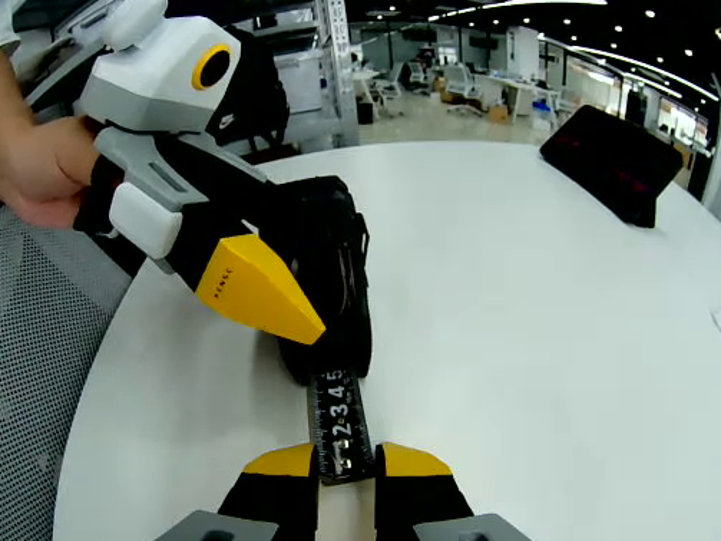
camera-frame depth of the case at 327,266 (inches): 5.2
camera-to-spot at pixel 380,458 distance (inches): 3.6
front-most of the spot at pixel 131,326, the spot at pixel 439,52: spot at pixel 131,326
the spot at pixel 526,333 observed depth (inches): 6.5
